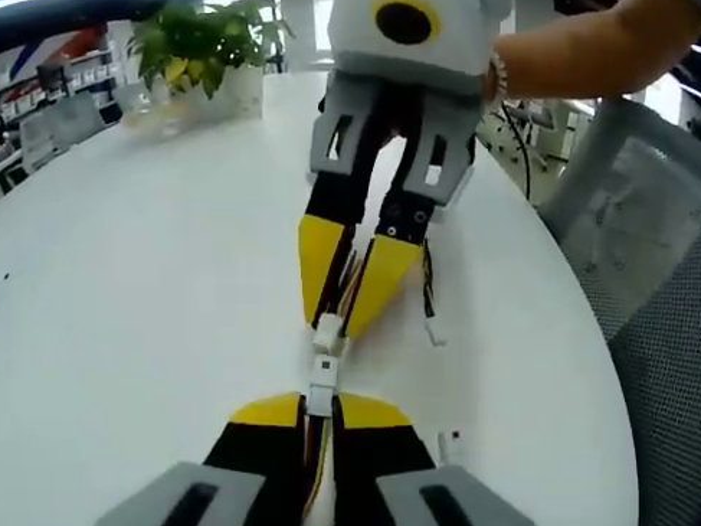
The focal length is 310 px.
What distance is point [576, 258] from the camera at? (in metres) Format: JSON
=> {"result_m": 0.237}
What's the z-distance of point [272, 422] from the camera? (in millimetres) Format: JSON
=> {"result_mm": 87}
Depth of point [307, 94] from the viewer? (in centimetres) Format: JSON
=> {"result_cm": 81.1}
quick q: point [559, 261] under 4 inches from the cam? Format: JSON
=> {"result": false}
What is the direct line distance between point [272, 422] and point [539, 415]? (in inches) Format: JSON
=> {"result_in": 5.4}
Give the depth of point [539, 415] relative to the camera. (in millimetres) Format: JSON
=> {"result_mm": 126}
